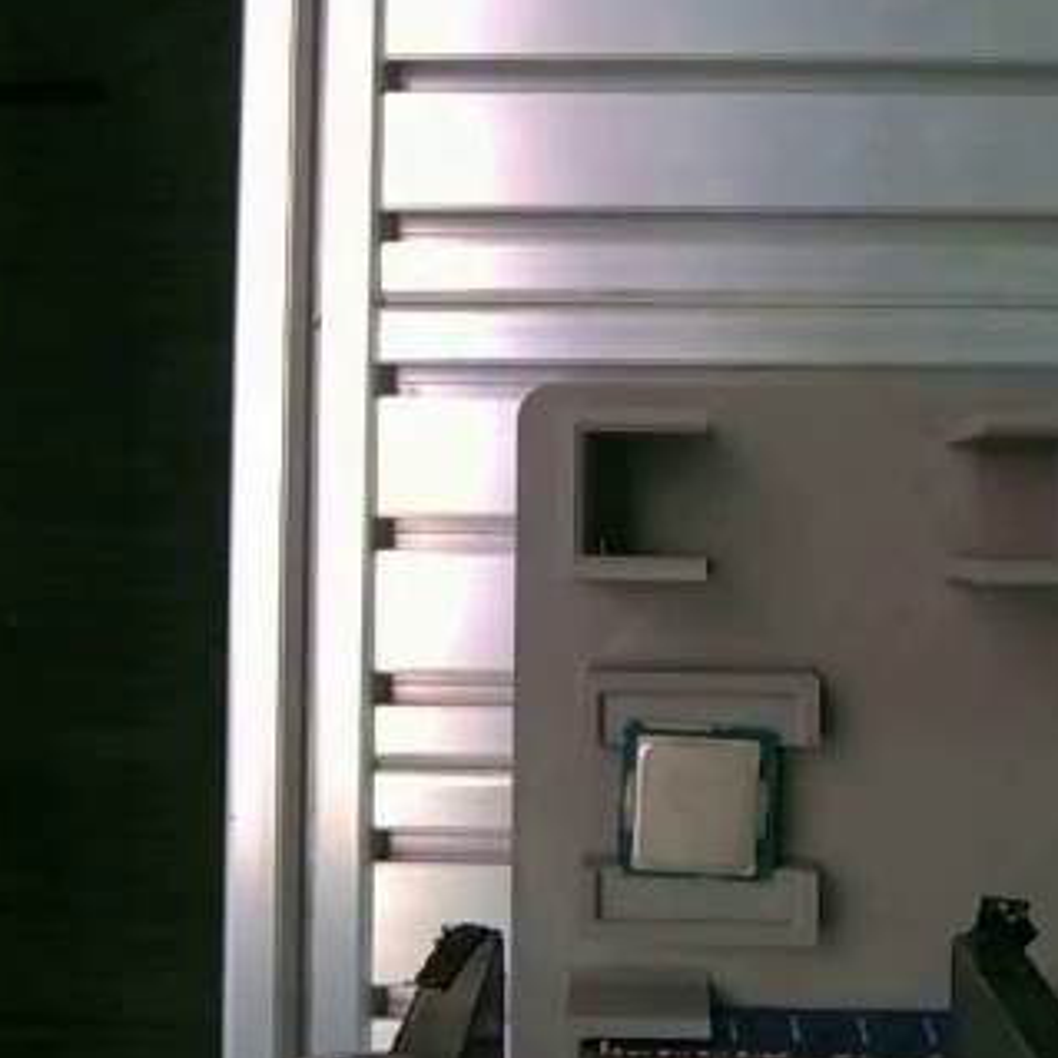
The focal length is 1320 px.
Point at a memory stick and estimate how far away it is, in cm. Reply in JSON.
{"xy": [827, 1036], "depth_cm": 31.2}
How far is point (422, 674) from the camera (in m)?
0.341
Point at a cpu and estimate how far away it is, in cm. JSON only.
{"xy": [698, 800], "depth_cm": 31.5}
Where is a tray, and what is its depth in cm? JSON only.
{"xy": [920, 638], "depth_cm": 33.0}
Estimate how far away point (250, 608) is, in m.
0.340
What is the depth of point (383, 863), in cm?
33.8
